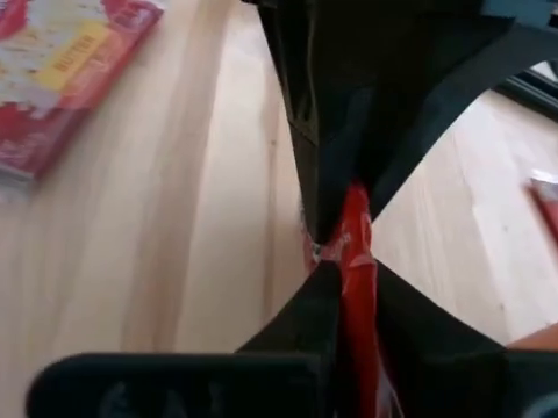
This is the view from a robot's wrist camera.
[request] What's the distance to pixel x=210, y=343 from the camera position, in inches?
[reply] about 6.9 inches
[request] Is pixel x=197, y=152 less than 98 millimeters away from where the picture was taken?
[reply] no
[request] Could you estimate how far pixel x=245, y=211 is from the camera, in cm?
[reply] about 22.0 centimeters
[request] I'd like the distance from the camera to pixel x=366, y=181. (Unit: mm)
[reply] about 105 millimeters
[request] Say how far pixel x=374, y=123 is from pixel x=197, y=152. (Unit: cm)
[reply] about 14.8 centimeters
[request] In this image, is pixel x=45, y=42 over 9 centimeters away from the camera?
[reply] yes
